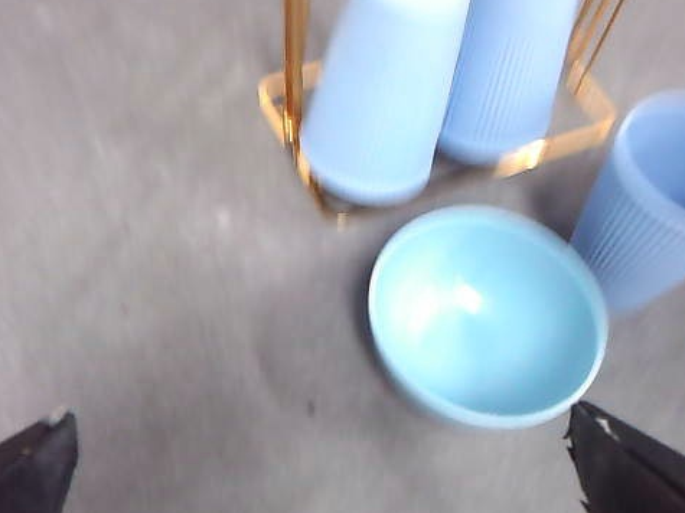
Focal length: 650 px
Q: Scanning this image left to right, as in English, would you reach the cup after or before the centre?
A: after
Q: With sorted(objs, key=lambda o: o.x), would the cup appear after or before a detection at the image's centre column?
A: after
